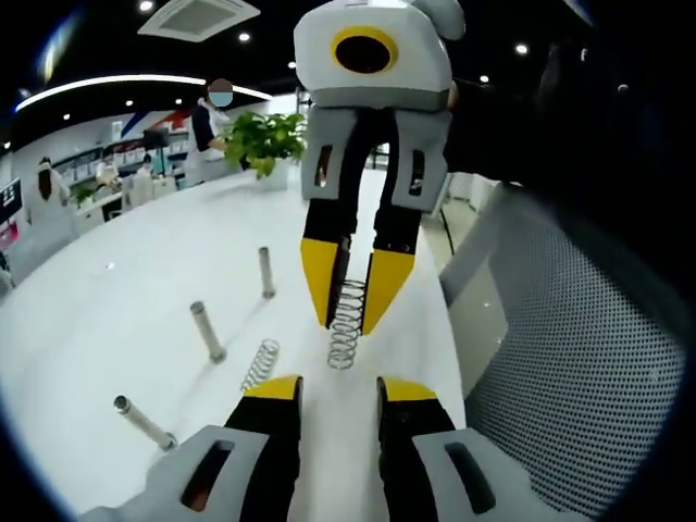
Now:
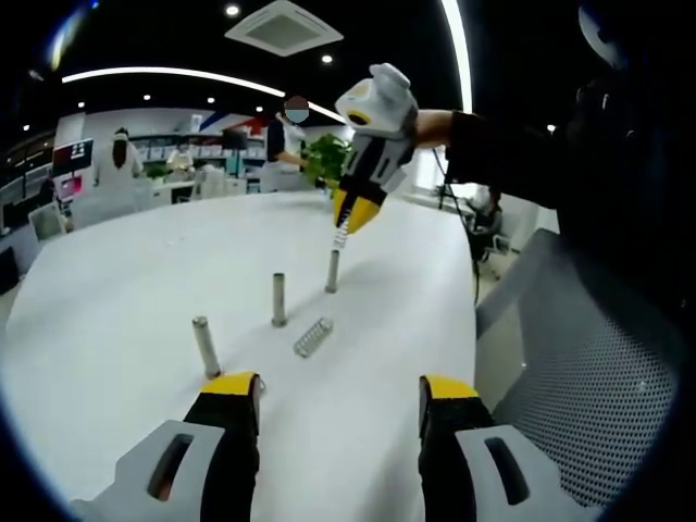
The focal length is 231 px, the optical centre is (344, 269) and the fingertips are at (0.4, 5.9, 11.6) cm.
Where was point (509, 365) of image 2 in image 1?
[485, 339]
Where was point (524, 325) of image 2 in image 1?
[502, 290]
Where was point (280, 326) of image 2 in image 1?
[220, 361]
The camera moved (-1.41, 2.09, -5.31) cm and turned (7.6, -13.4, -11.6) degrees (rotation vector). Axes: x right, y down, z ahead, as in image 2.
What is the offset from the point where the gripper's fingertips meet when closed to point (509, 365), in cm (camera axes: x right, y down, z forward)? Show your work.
Match in image 1: (485, 339)
Lens distortion: large, but it has little effect on this depth
Corrected for the turn = (485, 339) rotated by (-7.6, 13.4, 11.6) degrees = (560, 434)
Disparity in y = 434 - 365 = 69 px
Pixels from centre = 434 - 269 = 165 px
Depth = (focal length * move down - pixels from centre * move ahead) / disparity = (231 * 2.09 - 165 * (-5.31)) / 69 = (482.79 - (-876.15)) / 69 = 1358.94 / 69 = 19.7 cm
Right of the camera ≈ 19.0 cm
Down from the camera ≈ 11.1 cm
From the fingertips = (right, down, depth) - fingertips = (19.0, 11.1, 19.7) - (0.4, 5.9, 11.6) = (18.6, 5.2, 8.1) cm
Between the fingers? no
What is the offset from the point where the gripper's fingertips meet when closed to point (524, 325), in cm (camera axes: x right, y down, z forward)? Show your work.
Match in image 1: (502, 290)
Lens distortion: too large to triangulate
Estimated depth ≈ 20.4 cm
Right of the camera ≈ 21.3 cm
Down from the camera ≈ 6.6 cm
From the fingertips = (right, down, depth) - fingertips = (21.3, 6.6, 20.4) - (0.4, 5.9, 11.6) = (20.9, 0.7, 8.8) cm
Between the fingers? no
